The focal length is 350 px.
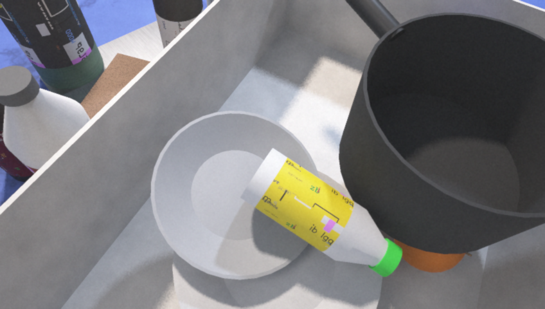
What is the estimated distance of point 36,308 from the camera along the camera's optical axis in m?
0.320

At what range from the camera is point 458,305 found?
1.284 ft

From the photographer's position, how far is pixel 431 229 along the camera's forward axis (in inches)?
11.34

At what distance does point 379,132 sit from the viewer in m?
0.261

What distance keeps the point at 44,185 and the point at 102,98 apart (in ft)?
0.608

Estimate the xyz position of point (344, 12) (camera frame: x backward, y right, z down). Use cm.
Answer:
(-53.0, 10.8, -21.4)

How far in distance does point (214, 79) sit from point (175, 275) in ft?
0.799

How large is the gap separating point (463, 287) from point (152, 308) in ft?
1.132

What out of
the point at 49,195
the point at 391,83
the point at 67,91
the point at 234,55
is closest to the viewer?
the point at 49,195

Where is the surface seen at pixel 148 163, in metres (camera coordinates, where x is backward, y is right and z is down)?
(-0.388, -0.137, 0.010)

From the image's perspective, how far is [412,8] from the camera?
476mm

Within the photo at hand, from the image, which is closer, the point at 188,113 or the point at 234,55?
the point at 188,113

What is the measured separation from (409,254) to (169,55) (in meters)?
0.315

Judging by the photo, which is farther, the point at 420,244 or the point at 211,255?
the point at 420,244

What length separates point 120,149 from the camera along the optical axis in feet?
1.076

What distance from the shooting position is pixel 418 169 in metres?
0.373

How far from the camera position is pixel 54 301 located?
34.1 cm
